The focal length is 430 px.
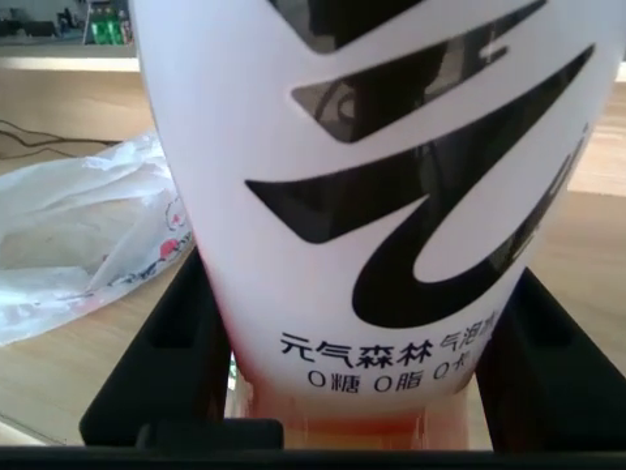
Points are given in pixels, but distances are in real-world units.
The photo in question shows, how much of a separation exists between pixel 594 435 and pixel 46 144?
95.8 centimetres

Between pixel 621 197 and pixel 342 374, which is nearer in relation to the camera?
pixel 342 374

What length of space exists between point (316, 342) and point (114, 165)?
0.587 metres

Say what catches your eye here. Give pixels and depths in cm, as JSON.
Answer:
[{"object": "bag", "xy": [43, 248], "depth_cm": 49.3}, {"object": "bottle", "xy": [395, 196], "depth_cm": 5.3}]

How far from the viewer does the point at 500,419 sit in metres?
0.086

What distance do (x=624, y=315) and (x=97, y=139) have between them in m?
0.856

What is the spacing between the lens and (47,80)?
0.799m

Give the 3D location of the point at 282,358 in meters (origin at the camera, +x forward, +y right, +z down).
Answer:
(0.076, -0.005, 0.022)

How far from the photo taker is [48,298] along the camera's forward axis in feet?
1.194

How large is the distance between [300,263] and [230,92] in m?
0.025

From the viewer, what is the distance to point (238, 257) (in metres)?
0.065

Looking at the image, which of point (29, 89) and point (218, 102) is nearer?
point (218, 102)

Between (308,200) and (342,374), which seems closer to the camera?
(308,200)

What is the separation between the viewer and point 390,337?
6.9 cm

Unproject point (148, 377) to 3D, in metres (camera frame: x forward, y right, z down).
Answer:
(0.073, -0.028, 0.024)

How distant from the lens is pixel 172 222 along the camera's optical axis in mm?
476

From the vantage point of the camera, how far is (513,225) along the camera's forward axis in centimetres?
6.0

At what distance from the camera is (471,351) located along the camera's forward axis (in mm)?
79
